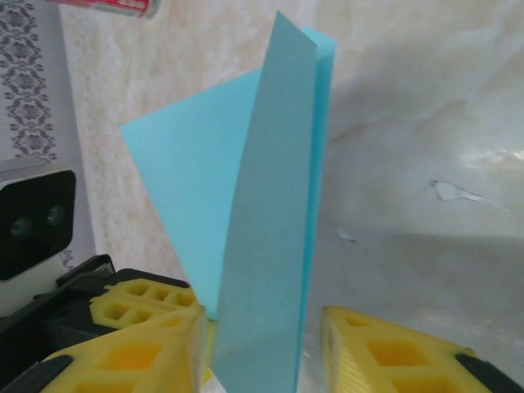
> How far would my fingertips travel in a straight line to get to the paper seen at (241, 258) (mm)?
~20 mm.
